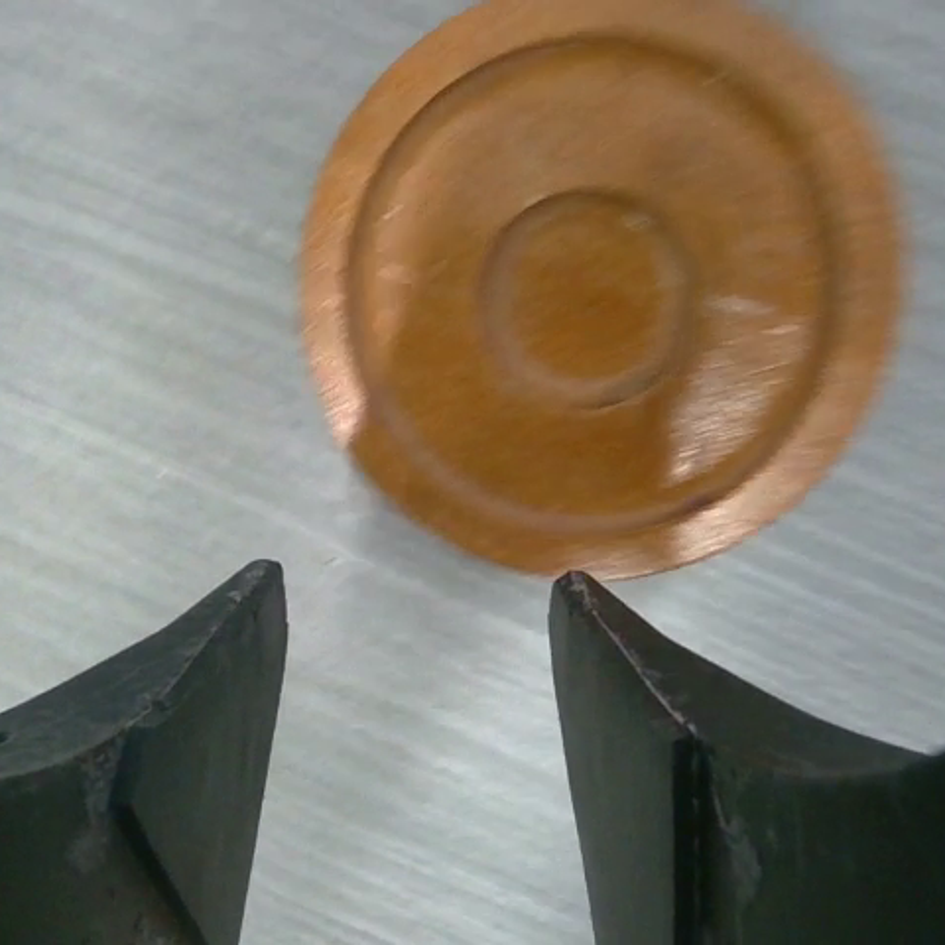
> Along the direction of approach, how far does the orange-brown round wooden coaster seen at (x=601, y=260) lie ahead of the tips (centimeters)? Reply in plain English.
Along the tool axis, the orange-brown round wooden coaster seen at (x=601, y=260) sits beyond the tool tip by 5.2 cm.
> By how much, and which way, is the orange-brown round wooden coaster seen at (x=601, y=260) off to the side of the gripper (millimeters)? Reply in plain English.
To line the gripper up with the orange-brown round wooden coaster seen at (x=601, y=260), it needs to move 35 mm right.
